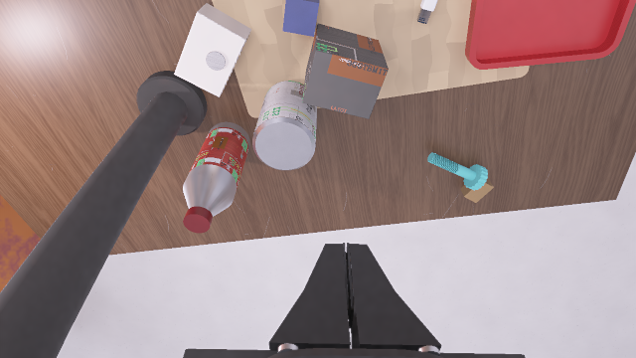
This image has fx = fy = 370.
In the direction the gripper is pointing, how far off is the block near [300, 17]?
Around 345 millimetres to go.
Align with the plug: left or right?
I'm going with right.
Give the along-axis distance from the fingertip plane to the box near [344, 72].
Around 283 millimetres to go.
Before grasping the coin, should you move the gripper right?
no
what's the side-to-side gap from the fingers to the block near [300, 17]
It's 34 millimetres left.
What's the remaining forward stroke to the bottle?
About 258 millimetres.
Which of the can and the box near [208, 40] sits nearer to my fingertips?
The can is nearer.
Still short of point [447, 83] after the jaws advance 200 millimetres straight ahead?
yes
